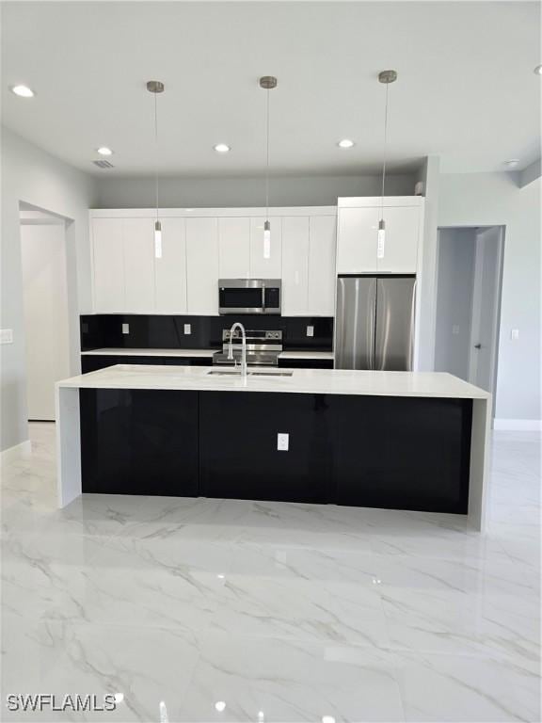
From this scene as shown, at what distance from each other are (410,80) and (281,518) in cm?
301

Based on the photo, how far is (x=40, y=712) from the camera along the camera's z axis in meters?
1.50

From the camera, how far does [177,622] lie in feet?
6.23

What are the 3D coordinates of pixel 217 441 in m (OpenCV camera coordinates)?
(-0.37, 0.56, 3.16)

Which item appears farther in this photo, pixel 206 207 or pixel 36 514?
pixel 206 207

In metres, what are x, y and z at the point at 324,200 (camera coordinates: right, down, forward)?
(0.63, -1.90, 5.33)

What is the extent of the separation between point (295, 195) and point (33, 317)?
134 inches

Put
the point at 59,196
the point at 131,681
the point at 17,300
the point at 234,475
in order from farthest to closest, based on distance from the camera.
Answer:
the point at 59,196, the point at 17,300, the point at 234,475, the point at 131,681

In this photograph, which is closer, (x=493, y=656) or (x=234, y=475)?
(x=493, y=656)

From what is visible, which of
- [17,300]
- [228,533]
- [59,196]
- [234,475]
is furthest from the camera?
[59,196]

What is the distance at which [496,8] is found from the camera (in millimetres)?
2307

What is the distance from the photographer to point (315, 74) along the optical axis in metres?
2.96

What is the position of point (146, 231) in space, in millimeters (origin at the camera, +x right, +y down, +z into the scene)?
(-1442, -1507, 5234)

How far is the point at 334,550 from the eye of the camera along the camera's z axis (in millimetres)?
2510

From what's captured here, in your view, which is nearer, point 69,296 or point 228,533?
point 228,533

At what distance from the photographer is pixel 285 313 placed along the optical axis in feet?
17.0

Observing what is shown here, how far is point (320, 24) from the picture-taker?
2.45 meters

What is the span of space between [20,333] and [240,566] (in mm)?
2991

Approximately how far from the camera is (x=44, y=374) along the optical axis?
5305 mm

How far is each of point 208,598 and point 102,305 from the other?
4.15 metres

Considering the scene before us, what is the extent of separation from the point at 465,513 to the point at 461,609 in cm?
108

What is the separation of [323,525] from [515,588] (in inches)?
41.8

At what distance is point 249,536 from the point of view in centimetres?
266
